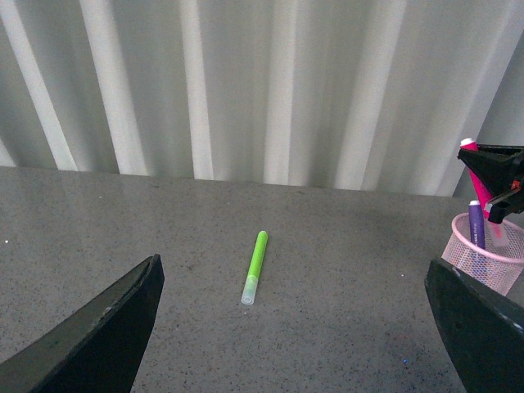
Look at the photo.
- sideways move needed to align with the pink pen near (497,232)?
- 11.8 inches to the right
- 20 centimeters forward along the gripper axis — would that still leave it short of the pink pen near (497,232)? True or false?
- true
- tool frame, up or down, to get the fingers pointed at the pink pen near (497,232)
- down
